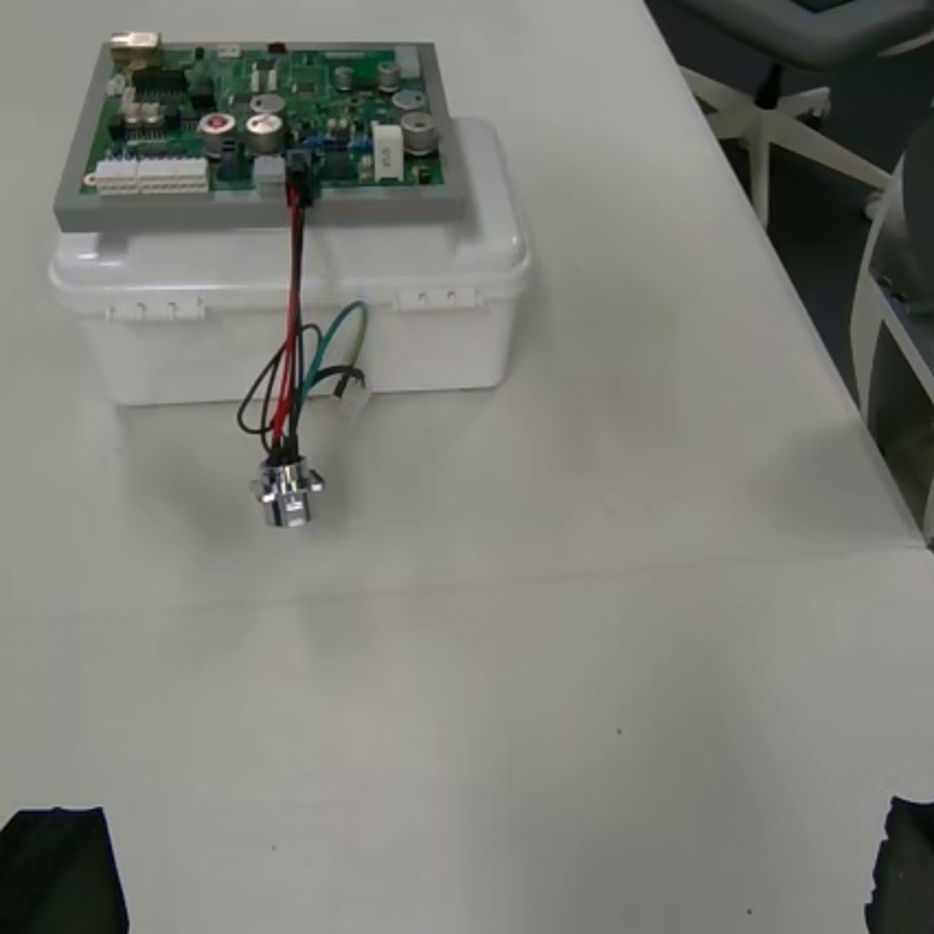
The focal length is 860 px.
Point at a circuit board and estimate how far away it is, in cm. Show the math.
Position in the image: (152, 132)
Opposite edges: (77, 132), (454, 132)
Size in pixels = 454 - 77 = 377 px
Real size ≈ 19.4 cm
Depth = focal length · real size / size in pixels = 860 · 19.4 / 377 = 44.3 cm
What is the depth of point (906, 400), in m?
0.55
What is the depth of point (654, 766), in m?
0.41
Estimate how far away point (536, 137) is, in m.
0.75
